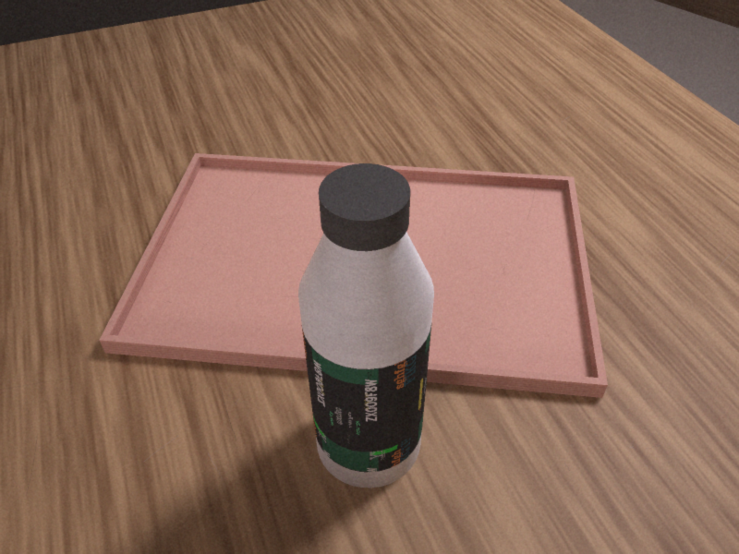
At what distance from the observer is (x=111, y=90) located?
0.56 meters

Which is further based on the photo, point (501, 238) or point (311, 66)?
point (311, 66)

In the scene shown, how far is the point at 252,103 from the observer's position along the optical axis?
1.785ft

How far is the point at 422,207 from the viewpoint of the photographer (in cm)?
44.5

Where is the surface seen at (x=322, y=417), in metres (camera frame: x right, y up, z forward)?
(-0.020, -0.060, 0.281)

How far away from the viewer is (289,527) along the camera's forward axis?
0.29m

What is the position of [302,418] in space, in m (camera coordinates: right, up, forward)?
(-0.034, -0.072, 0.334)

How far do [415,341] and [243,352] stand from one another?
0.450ft

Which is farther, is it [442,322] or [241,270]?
[241,270]

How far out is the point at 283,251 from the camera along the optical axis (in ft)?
1.36

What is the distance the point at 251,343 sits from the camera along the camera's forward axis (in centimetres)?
36.5

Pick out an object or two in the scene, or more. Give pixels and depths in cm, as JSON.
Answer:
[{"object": "tray", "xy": [459, 229], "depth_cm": 42.9}]

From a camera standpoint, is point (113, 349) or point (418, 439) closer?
point (418, 439)

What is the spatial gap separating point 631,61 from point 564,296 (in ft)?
1.02

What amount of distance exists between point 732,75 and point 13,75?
2506mm

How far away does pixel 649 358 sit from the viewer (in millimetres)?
359

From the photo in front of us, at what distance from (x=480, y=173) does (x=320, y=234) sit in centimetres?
12.1

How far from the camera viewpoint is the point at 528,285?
393 mm
